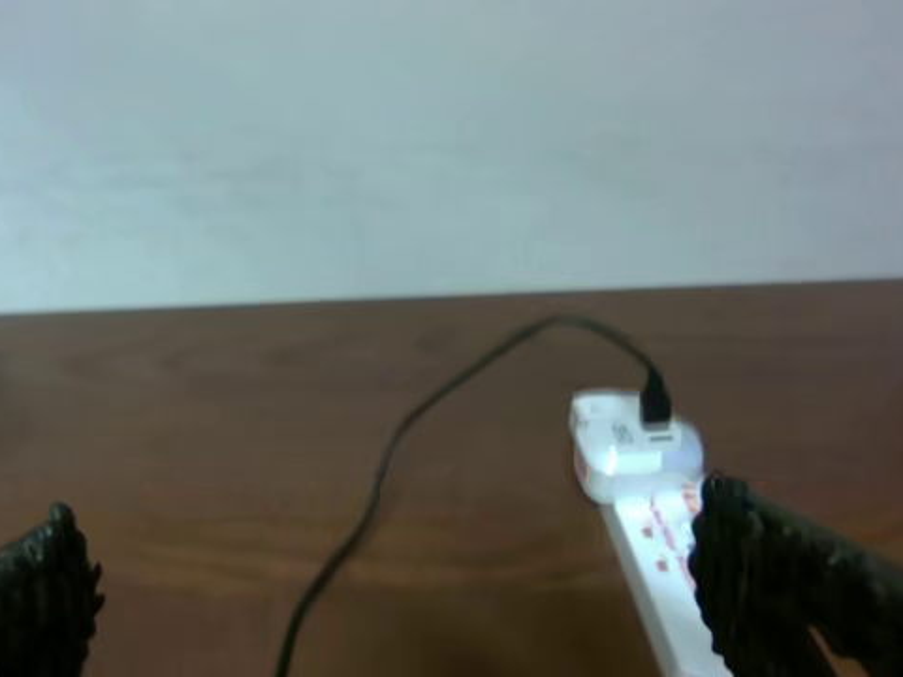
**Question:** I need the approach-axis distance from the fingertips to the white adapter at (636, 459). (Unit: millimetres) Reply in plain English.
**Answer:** For the fingertips to be even with the white adapter at (636, 459), the arm must advance 217 mm.

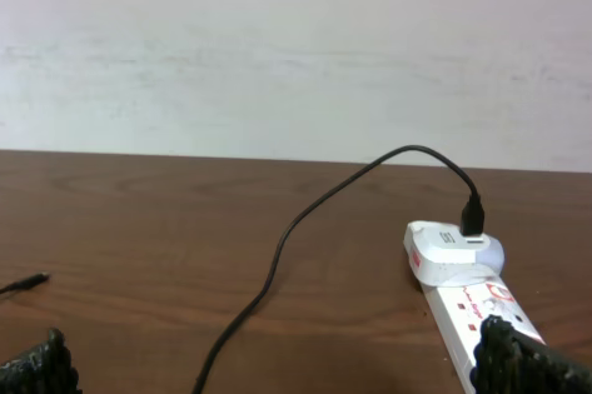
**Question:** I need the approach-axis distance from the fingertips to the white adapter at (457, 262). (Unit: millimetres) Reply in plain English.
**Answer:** For the fingertips to be even with the white adapter at (457, 262), the arm must advance 210 mm.

